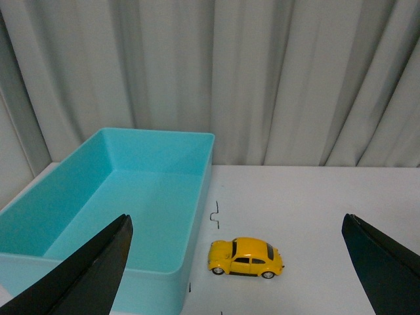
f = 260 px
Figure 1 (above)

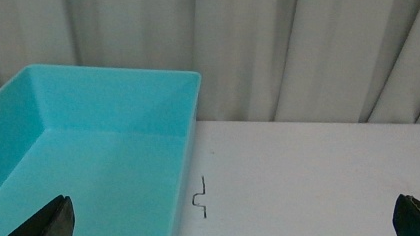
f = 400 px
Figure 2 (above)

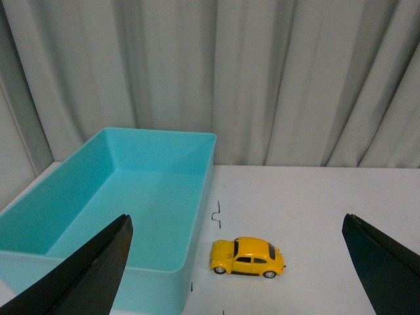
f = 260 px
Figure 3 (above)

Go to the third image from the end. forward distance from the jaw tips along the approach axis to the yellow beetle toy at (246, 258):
16 cm.
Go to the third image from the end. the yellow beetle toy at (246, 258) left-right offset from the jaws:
Right by 4 cm.
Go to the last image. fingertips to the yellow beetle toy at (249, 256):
28 cm.
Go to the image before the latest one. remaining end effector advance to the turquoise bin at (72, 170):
33 cm.
